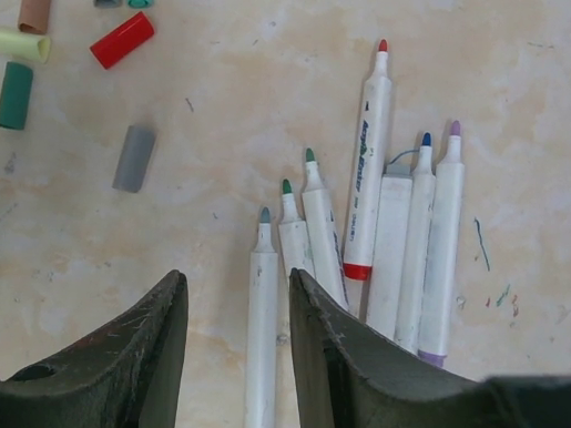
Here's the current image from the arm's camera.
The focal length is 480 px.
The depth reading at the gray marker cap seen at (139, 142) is 22.1 centimetres.
